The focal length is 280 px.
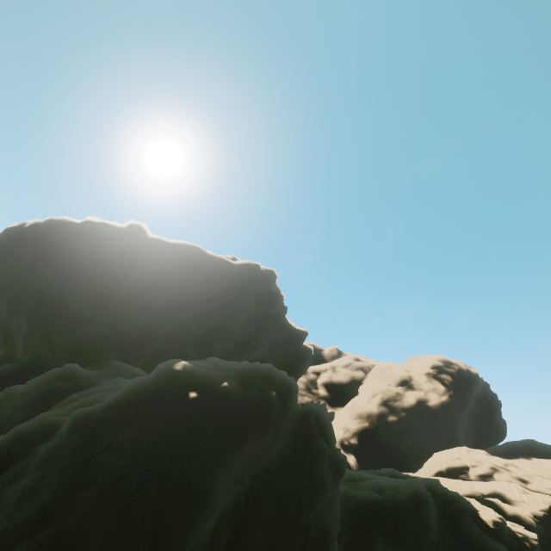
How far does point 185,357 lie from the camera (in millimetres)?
29109

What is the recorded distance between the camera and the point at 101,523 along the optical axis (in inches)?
332

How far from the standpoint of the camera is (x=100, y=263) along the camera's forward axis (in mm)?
30781

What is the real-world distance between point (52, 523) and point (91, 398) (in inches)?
291

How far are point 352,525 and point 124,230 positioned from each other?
35.7m

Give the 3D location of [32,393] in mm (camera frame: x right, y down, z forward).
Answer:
(-15904, 7741, 18016)

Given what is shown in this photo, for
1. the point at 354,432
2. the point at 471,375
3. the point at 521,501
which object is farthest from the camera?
the point at 471,375

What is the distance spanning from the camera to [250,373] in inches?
645

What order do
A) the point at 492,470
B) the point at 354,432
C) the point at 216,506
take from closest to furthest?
the point at 216,506 → the point at 492,470 → the point at 354,432

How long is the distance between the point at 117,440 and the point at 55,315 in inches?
896

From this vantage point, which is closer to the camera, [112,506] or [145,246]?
[112,506]

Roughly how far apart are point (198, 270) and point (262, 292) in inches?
407

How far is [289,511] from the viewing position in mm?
12211

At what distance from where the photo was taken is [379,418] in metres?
69.7

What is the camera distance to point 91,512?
8383 millimetres

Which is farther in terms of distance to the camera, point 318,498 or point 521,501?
point 521,501

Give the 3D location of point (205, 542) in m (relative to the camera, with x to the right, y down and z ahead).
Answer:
(-2.89, 11.01, 11.34)

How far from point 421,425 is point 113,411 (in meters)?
75.3

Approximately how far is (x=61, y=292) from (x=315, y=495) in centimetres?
2915

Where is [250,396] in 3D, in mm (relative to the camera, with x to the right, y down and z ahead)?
(-1195, 5890, 13414)

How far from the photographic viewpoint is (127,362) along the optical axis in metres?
27.5

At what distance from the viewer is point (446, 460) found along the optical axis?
5091cm

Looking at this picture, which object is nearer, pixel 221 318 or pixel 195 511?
pixel 195 511
